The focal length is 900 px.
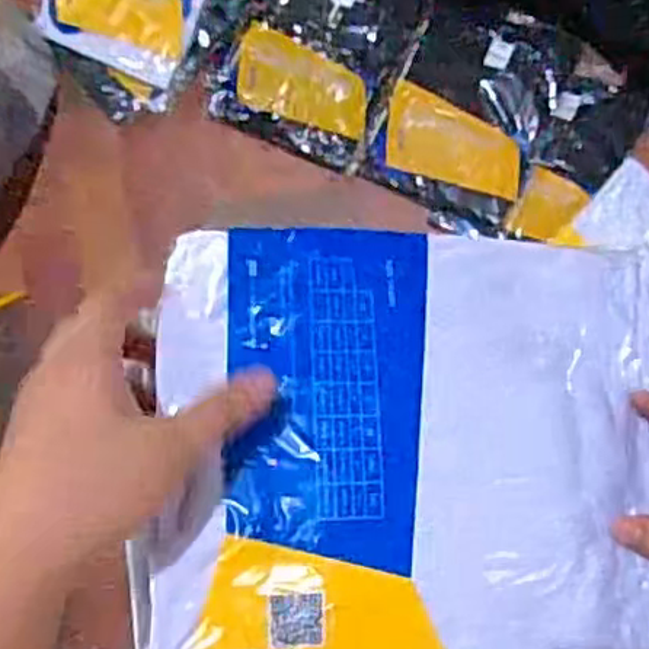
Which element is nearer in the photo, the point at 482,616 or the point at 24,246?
the point at 482,616

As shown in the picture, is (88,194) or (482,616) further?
(88,194)

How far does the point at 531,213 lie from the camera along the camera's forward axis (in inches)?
42.65

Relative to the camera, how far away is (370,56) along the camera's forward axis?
3.763 feet

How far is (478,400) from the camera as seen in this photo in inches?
17.12

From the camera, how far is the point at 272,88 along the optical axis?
113.4 cm

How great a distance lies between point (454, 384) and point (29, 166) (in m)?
0.866

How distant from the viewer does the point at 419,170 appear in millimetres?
1100

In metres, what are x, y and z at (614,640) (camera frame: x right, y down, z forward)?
(0.140, 0.153, 0.415)

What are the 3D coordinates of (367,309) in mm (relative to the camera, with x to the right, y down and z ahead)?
(21, -7, 442)

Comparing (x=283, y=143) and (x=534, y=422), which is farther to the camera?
(x=283, y=143)

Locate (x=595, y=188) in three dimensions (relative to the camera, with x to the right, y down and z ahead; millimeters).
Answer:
(337, -168, 1108)

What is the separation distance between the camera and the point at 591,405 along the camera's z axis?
1.474 feet

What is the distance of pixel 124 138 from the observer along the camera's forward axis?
1.187m

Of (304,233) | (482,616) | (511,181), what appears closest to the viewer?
(482,616)

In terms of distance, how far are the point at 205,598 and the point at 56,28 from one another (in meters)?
0.970

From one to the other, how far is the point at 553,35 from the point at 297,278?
80.4 cm

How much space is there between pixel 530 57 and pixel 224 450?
859 millimetres

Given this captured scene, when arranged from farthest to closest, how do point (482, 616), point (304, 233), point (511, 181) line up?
point (511, 181), point (304, 233), point (482, 616)

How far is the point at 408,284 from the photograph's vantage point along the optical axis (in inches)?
17.68

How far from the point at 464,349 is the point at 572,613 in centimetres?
13.7

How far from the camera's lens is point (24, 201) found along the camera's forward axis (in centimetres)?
115.8

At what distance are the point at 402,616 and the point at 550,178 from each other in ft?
2.579
